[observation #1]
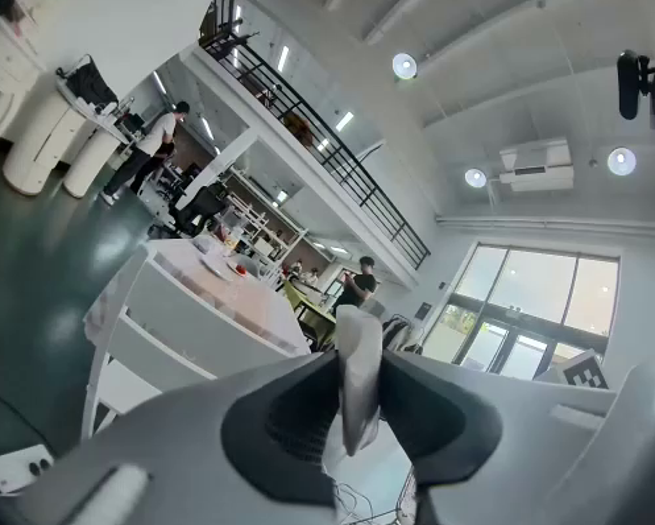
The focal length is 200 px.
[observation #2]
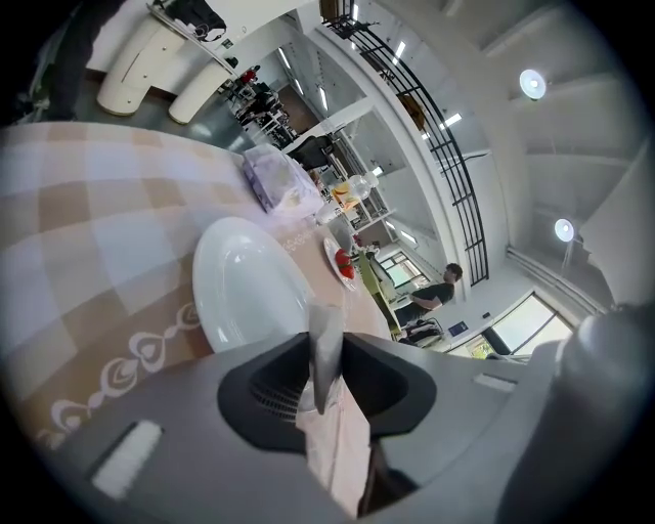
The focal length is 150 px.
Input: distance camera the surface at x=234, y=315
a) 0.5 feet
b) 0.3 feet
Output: b
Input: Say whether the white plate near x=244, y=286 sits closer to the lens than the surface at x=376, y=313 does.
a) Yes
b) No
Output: a
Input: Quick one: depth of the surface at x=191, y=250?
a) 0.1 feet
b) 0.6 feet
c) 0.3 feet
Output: c
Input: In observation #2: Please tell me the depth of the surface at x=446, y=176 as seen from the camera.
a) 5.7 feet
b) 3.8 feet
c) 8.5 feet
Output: c
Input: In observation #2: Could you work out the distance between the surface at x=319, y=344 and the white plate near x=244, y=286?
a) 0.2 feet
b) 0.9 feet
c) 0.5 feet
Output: a
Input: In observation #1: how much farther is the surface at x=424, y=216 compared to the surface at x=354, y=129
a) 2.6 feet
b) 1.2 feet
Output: a
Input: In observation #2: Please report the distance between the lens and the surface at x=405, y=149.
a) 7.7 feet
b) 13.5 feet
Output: a
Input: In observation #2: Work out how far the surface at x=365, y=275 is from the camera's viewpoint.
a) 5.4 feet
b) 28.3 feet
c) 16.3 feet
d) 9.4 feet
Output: a
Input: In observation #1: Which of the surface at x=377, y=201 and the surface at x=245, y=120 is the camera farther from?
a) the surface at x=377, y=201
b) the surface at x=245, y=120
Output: a
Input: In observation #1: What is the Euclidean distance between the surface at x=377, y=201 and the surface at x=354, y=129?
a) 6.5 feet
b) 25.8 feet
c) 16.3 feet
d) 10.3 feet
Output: a
